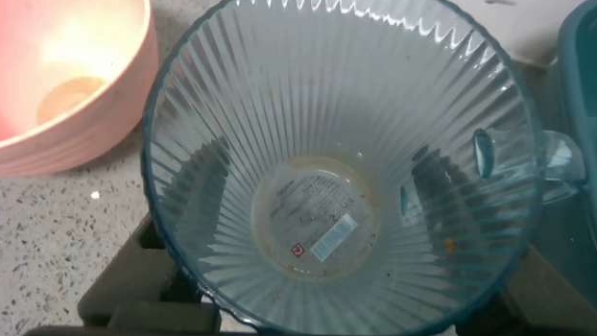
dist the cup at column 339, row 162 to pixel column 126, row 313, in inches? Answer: About 4.4 inches.
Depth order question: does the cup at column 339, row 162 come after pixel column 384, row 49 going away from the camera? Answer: Yep.
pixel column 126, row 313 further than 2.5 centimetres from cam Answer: Yep.
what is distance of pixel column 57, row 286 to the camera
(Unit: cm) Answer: About 16.5 centimetres.
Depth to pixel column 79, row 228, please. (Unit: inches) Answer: About 7.1 inches.
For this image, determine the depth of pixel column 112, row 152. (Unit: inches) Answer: About 8.0 inches.
